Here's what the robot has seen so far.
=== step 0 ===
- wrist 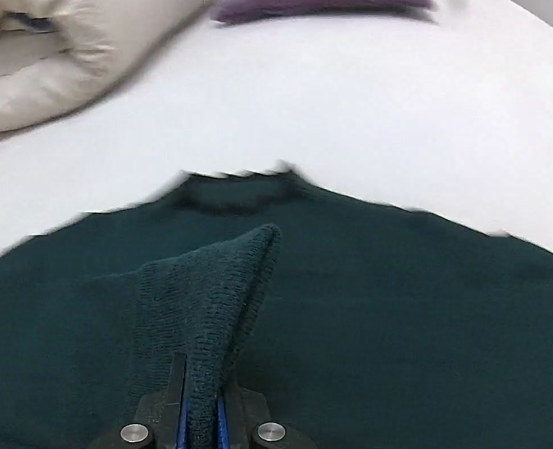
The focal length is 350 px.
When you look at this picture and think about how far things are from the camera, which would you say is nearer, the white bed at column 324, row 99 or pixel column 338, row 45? the white bed at column 324, row 99
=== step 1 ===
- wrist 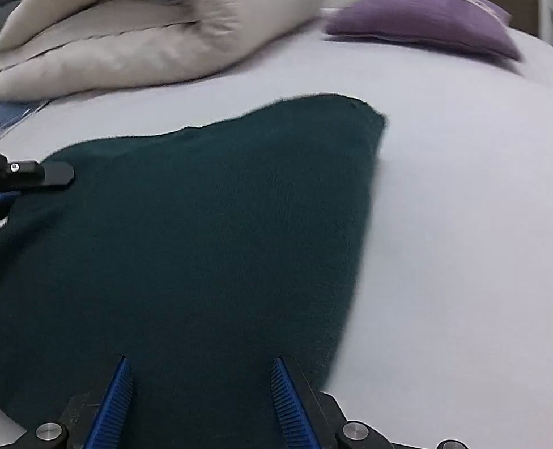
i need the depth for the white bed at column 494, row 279 about 195 millimeters
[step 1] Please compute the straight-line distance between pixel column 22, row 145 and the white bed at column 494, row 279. about 729 millimeters
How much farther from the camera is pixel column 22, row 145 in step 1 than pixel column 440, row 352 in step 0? 383 millimeters
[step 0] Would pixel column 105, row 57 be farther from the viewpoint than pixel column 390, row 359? yes
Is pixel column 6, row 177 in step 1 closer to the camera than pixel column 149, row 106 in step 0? yes
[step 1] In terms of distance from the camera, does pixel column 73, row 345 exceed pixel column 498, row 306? no
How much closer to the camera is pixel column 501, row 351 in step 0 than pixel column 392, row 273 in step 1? 67 millimeters
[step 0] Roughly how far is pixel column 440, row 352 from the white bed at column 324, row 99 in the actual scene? about 281 millimeters
